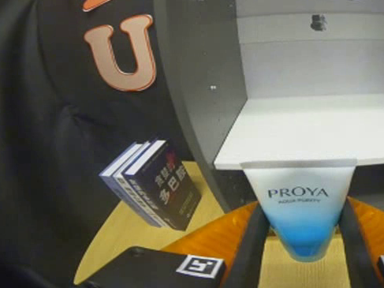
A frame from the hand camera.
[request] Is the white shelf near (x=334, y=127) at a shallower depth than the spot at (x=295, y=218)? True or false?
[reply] False
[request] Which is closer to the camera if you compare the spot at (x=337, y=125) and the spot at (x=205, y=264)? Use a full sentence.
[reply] From the camera's viewpoint, the closer of the spot at (x=337, y=125) and the spot at (x=205, y=264) is the spot at (x=205, y=264).
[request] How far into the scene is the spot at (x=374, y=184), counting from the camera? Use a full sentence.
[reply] Relative to the camera, the spot at (x=374, y=184) sits at a depth of 19.9 inches.
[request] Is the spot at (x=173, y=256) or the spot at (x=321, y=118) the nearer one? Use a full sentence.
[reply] From the camera's viewpoint, the closer of the spot at (x=173, y=256) and the spot at (x=321, y=118) is the spot at (x=173, y=256).
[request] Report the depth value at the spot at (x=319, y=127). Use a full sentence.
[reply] The camera's distance to the spot at (x=319, y=127) comes out to 15.7 inches.
